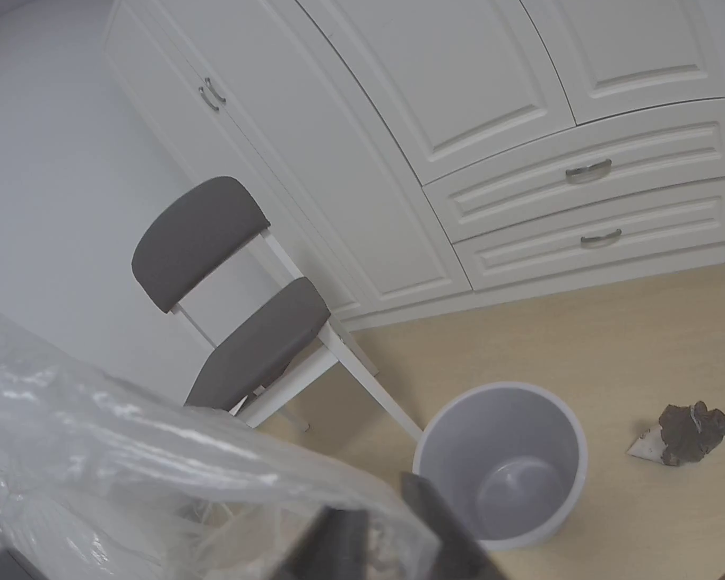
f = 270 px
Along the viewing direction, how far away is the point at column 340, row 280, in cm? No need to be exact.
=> ~107 cm
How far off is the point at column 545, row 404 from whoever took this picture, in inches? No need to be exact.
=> ~12 in
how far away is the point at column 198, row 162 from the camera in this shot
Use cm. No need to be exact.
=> ~95 cm
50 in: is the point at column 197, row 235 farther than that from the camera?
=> no
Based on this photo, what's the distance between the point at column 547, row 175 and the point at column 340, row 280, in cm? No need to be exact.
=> ~77 cm
